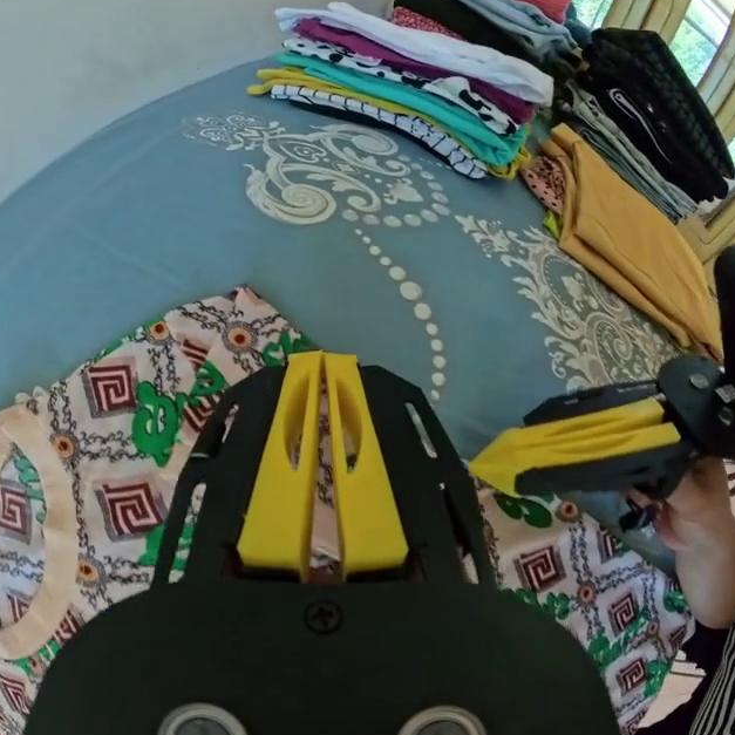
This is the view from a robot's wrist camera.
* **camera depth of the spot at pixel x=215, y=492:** 7cm
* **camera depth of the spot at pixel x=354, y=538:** 6cm
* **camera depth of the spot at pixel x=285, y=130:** 35cm
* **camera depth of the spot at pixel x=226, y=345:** 22cm
